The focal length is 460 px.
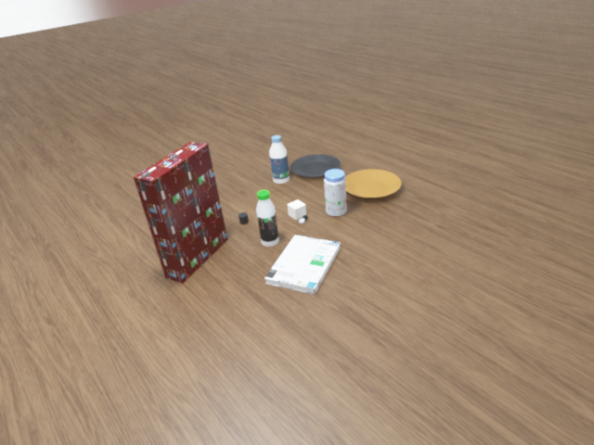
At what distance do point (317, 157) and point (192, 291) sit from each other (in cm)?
74.4

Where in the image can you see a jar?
(335, 192)

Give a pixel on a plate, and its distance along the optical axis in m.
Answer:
(372, 184), 1.468 m

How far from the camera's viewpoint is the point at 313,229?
1.29 m

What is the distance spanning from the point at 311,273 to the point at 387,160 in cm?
66.5

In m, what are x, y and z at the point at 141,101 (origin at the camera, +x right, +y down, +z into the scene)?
(-0.806, -0.628, 2.409)

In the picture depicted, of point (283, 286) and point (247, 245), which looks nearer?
point (283, 286)

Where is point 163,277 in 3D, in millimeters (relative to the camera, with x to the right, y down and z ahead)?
(-335, 139, 1168)

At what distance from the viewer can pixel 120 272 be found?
120.3 centimetres

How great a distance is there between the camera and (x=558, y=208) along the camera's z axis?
1271mm

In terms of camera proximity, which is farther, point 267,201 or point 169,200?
point 267,201

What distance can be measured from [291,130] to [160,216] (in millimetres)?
991

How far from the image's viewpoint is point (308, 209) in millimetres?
1378

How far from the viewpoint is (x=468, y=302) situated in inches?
39.35

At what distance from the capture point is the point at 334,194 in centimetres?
128.5

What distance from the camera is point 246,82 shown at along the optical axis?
2.55 meters

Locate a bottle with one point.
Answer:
(266, 220)

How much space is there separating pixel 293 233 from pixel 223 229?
19.3 centimetres

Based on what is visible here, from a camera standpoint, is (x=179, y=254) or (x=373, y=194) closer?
(x=179, y=254)

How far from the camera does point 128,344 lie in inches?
38.91
